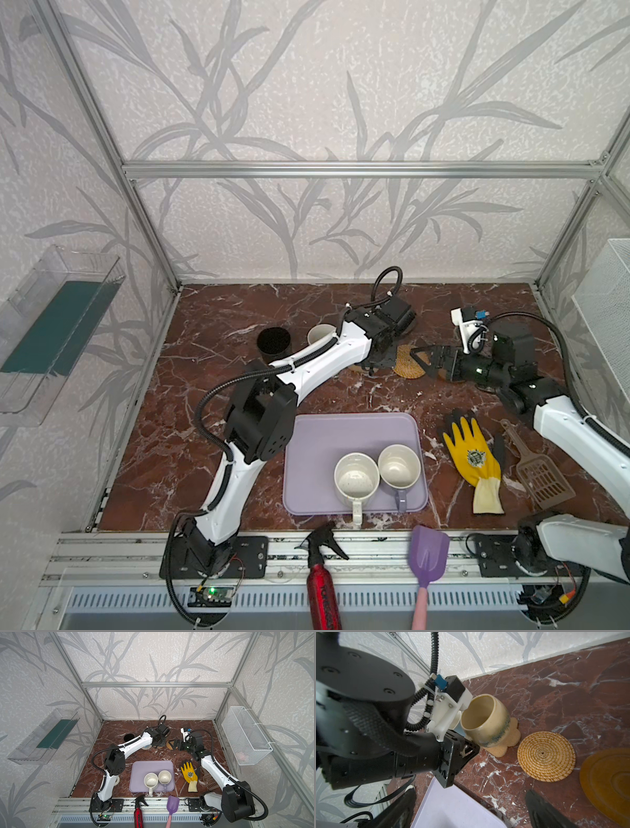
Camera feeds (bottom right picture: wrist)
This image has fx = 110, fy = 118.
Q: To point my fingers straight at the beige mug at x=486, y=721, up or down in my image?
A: up
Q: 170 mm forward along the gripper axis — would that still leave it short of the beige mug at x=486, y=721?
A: no
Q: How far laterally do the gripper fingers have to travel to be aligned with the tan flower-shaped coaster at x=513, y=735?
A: 125 mm right
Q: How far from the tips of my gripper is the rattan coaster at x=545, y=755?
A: 224 mm
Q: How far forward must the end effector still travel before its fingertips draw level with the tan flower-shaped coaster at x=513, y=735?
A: 202 mm
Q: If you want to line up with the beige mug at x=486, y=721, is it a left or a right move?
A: right
